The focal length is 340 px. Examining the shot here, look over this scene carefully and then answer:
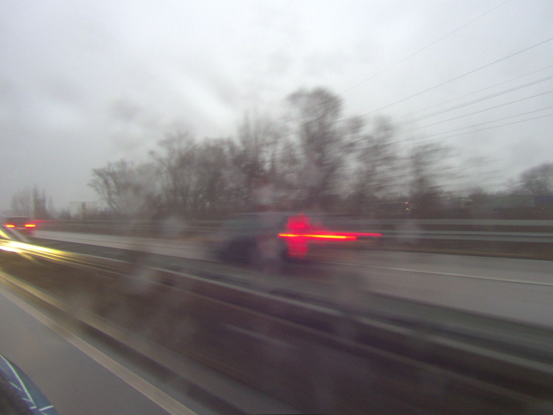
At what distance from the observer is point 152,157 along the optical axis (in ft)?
166

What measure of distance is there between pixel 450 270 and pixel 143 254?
10584 millimetres

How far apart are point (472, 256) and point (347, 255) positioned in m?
7.06

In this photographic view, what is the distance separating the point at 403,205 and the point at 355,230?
1207cm

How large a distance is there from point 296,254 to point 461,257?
297 inches

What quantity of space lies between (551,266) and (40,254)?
46.8 ft

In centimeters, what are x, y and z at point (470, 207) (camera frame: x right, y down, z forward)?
(853, 0, 1474)

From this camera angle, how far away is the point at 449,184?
15.8 metres

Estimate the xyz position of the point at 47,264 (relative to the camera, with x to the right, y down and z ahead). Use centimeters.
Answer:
(-592, 143, 923)

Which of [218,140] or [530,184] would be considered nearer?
[530,184]

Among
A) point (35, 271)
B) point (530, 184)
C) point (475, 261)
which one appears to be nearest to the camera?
point (35, 271)

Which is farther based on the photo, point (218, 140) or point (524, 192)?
point (218, 140)

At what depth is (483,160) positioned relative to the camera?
643 inches

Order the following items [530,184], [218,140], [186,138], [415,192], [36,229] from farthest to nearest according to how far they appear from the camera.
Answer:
[186,138] → [218,140] → [36,229] → [415,192] → [530,184]

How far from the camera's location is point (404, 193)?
17.6m

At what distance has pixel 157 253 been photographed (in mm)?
13867

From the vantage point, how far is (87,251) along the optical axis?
8367 mm

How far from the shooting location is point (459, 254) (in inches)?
460

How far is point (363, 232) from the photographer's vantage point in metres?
6.53

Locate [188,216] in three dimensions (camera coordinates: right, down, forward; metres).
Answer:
(-7.92, 0.78, 31.54)

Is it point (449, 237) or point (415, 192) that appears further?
point (415, 192)

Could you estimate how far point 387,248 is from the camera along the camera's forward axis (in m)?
6.69

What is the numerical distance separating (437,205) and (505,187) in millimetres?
2872
